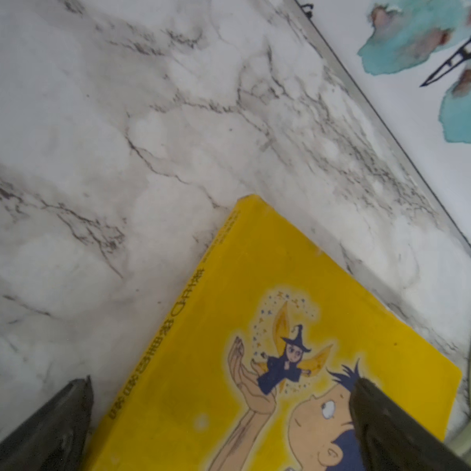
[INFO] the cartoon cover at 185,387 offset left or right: 1.2cm left
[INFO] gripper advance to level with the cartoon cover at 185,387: 0.8cm
